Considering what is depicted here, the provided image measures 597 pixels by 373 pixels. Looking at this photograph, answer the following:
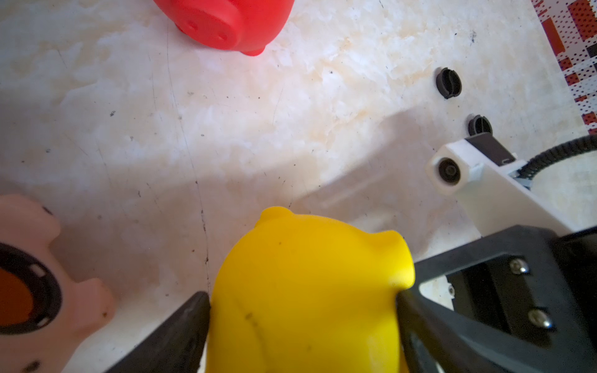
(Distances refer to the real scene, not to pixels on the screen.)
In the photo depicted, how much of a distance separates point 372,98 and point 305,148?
9.7cm

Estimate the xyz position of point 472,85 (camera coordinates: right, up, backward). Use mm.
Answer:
(231, 126, -283)

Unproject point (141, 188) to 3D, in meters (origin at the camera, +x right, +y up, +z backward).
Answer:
(-0.112, -0.002, -0.146)

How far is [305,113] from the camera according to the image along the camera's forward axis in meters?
0.195

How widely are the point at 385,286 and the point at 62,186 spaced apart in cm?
19.5

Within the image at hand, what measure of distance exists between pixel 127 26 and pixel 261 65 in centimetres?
10.0

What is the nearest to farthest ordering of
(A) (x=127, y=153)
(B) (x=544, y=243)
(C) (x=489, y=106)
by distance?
(B) (x=544, y=243)
(A) (x=127, y=153)
(C) (x=489, y=106)

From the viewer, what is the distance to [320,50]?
0.690 feet

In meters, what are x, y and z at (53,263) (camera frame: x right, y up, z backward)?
(-0.128, -0.038, -0.108)

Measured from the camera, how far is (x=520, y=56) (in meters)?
0.334

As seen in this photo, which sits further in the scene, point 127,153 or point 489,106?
point 489,106

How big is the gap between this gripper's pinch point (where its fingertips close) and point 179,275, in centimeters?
10.0

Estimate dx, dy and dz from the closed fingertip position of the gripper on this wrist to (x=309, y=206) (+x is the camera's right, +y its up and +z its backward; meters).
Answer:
(0.007, 0.032, -0.089)

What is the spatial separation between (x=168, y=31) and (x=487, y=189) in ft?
0.866

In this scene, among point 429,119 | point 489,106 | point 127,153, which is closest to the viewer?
point 127,153

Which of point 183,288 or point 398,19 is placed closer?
point 183,288

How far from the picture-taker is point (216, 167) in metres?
0.164

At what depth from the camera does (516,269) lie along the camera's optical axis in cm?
10.4

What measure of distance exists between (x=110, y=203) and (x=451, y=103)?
35.7cm

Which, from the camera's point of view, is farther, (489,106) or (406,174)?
(489,106)

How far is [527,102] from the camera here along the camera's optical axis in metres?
0.323

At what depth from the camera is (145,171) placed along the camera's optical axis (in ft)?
0.486

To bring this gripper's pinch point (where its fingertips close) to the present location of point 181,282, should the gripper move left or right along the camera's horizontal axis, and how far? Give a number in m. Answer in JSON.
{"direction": "left", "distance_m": 0.084}

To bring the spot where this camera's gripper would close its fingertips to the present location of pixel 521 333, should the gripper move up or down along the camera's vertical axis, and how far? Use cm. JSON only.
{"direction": "down", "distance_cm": 1.9}

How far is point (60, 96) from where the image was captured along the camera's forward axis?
13.8 centimetres

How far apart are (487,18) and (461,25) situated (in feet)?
0.223

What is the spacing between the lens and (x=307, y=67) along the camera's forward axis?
20.3 cm
